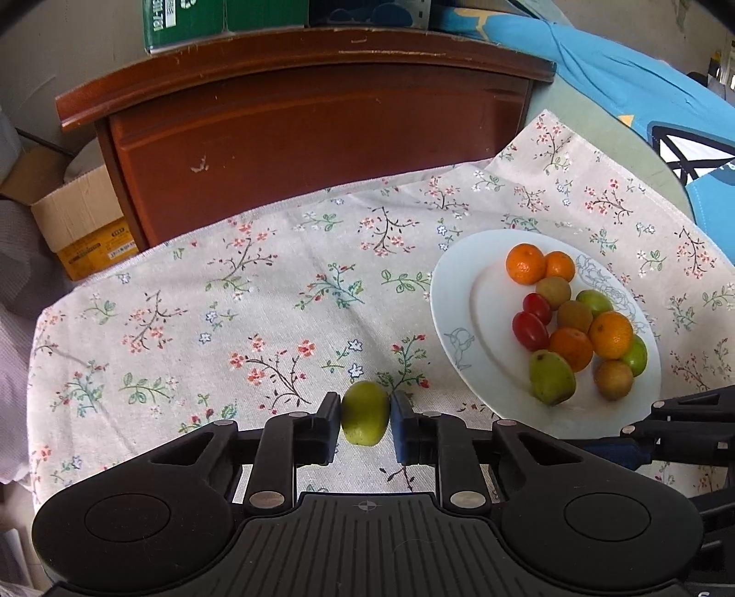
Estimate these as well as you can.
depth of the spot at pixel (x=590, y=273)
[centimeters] 26
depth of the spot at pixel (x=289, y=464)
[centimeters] 7
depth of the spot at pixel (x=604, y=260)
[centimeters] 30
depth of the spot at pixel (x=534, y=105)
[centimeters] 34
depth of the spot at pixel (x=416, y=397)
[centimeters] 20
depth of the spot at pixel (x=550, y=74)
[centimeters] 29
